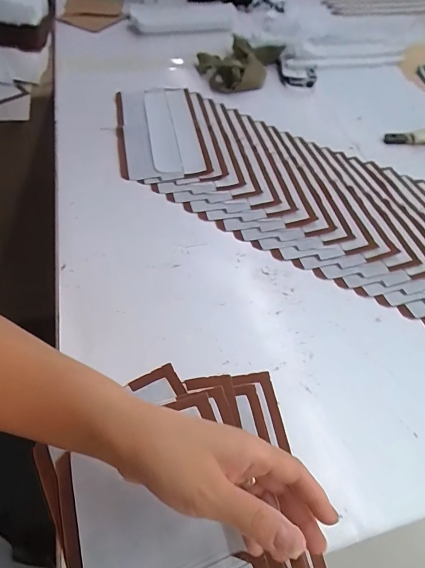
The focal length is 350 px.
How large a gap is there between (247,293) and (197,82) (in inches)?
18.71

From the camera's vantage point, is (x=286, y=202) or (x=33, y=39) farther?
(x=33, y=39)

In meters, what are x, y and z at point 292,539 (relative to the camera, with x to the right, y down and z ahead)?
(0.040, 0.127, 0.176)

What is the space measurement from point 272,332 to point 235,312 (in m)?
0.043

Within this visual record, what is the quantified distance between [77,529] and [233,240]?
0.310 m

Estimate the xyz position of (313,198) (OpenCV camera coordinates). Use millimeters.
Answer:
(130, -110, 455)

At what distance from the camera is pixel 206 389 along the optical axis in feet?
1.028

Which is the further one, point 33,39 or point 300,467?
point 33,39

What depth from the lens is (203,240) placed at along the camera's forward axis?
42.6cm

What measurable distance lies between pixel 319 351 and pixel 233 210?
206 mm

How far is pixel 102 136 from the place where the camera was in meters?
0.566

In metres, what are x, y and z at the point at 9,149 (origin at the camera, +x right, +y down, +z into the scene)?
(-0.384, -0.253, 0.668)

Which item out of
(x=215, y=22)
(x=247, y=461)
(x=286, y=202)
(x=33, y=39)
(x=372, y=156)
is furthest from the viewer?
(x=215, y=22)

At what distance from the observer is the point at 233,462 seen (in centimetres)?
20.2

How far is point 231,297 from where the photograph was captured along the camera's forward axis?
0.377 meters

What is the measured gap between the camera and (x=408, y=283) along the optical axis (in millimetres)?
397

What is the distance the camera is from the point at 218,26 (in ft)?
2.497

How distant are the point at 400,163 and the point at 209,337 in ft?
1.337

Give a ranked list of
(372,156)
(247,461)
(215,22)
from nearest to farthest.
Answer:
(247,461) → (372,156) → (215,22)

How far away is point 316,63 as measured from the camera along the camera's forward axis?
26.49 inches

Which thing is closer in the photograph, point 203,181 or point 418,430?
point 418,430

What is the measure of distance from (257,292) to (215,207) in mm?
137

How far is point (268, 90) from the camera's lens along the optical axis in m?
0.623
